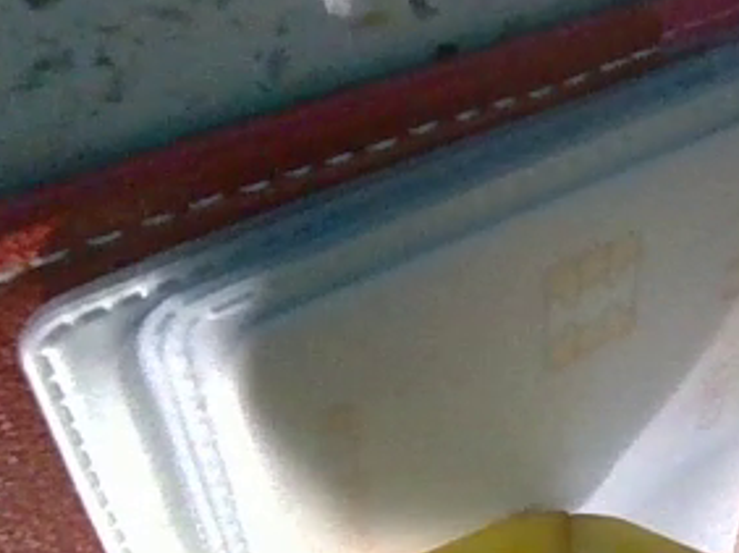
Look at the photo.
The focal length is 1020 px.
- How far away from the viewer does point [562, 355] sit (mm)? Digits only.
= 82
- Which of the two, point [551, 446] or point [189, 79], is further from the camera?
= point [551, 446]
- how far between point [341, 428] and point [562, 355]
(Unit: mm) Digits only.
= 19
- Find the distance between point [593, 182] and the camera. (Unit: mm) Digits only.
= 73
